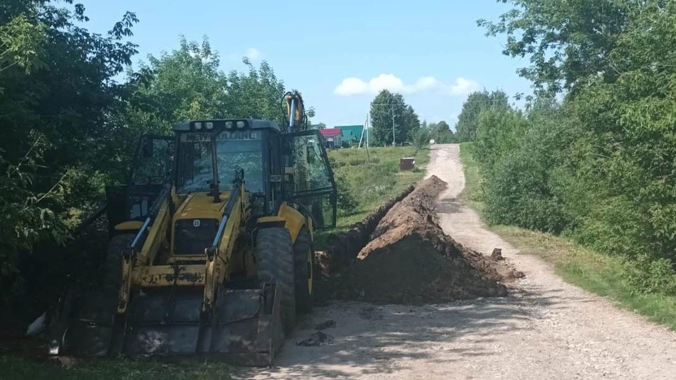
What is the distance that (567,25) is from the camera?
67.4ft

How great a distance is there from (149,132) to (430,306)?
663 cm

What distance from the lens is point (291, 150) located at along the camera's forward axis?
11.1 m

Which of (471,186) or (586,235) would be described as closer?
(586,235)

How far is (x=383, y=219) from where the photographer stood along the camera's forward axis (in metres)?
26.4

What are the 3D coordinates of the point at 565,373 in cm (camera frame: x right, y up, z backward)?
(248, -199, -782)

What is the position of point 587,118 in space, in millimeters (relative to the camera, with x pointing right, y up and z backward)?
(5757, 1642, -16661)

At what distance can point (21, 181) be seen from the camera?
794 centimetres

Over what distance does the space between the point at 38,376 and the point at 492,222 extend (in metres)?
22.0

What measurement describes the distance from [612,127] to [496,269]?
12.4 feet

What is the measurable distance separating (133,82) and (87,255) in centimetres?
335

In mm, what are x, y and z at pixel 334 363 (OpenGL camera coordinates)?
(-41, -1998, -8220)

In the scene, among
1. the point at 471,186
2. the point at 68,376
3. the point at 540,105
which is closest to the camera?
the point at 68,376

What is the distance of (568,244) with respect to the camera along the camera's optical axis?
67.5ft

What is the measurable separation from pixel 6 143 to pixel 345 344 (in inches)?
190

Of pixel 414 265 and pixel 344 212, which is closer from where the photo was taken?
pixel 414 265

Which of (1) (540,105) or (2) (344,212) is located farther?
(2) (344,212)

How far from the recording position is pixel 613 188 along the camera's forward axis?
41.7ft

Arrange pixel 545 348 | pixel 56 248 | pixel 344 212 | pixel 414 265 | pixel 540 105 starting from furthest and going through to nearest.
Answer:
pixel 344 212 → pixel 540 105 → pixel 414 265 → pixel 56 248 → pixel 545 348

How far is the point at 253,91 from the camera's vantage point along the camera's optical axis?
23.8m

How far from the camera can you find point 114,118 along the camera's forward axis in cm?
1253

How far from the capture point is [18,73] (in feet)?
25.1

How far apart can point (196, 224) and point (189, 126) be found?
1.87 meters
